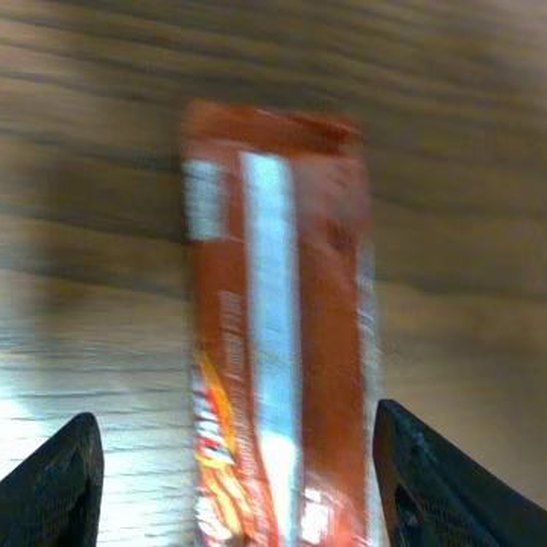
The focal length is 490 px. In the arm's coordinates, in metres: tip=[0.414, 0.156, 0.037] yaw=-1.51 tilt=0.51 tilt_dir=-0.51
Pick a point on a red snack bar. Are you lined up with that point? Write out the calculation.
Red snack bar: pixel (278, 215)
Spot straight below the gripper: (178, 393)
Offset right in the picture ≈ 0.022 m
Offset up in the picture ≈ 0.049 m
Picture right, in the arm's axes = (cos(yaw), sin(yaw)) = (cos(-1.51), sin(-1.51)) = (0.061, -0.998)
Picture up, in the arm's axes = (-sin(yaw), cos(yaw)) = (0.998, 0.061)
Move = offset right × picture right + offset up × picture up = 0.022 × (0.061, -0.998) + 0.049 × (0.998, 0.061) = (0.050, -0.019) m
Goal = tip + move = (0.414, 0.156) + (0.050, -0.019) = (0.464, 0.137) m
Length of the move = √(0.050² + (-0.019)²) = 0.053 m
Lined up (within 0.02 m)? 0.053 ≥ 0.02, so no
